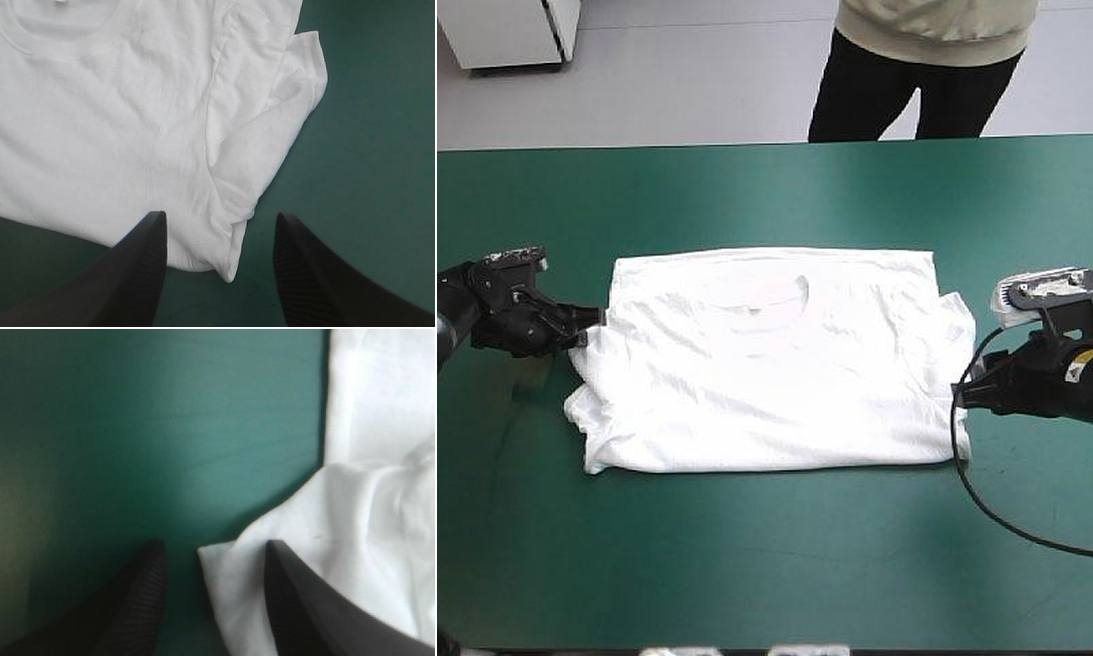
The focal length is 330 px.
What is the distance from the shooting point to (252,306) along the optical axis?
265mm

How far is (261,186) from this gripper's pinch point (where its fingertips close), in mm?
161

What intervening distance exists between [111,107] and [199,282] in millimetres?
179

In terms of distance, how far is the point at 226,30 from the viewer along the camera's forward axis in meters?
0.337

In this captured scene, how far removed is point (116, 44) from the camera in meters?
0.345

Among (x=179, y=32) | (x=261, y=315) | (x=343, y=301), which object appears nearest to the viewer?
(x=343, y=301)

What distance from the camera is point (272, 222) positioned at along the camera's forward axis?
11.11 inches

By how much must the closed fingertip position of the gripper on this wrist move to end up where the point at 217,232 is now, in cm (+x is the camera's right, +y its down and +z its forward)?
(-0.1, 3.7, 15.3)

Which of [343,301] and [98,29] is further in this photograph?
[98,29]

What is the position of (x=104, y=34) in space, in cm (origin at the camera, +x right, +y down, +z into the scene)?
(-11.6, -11.6, 35.0)

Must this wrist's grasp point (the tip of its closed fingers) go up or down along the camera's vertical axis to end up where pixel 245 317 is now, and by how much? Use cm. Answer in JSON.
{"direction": "down", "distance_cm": 9.9}

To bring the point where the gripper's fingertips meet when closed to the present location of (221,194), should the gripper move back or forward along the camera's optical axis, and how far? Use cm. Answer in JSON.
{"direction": "forward", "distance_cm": 16.4}

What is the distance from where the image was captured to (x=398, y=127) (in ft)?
0.969

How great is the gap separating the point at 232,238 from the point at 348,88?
0.172 m

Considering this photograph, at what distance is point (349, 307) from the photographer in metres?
0.066

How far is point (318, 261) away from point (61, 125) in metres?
0.299

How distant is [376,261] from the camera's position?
0.266 meters

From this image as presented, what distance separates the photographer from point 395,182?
282mm

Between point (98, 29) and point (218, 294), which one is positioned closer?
point (218, 294)

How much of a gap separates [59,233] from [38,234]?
20 millimetres

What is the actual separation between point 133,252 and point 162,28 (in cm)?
29.7

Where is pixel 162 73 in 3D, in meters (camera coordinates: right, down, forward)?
(-0.053, -0.072, 0.330)

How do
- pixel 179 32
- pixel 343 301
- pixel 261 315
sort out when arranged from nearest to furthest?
1. pixel 343 301
2. pixel 261 315
3. pixel 179 32

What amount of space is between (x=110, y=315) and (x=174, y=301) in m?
0.228

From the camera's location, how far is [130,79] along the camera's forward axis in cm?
33.2

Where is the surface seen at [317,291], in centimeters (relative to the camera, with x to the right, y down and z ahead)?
(2.3, 3.3, 7.7)
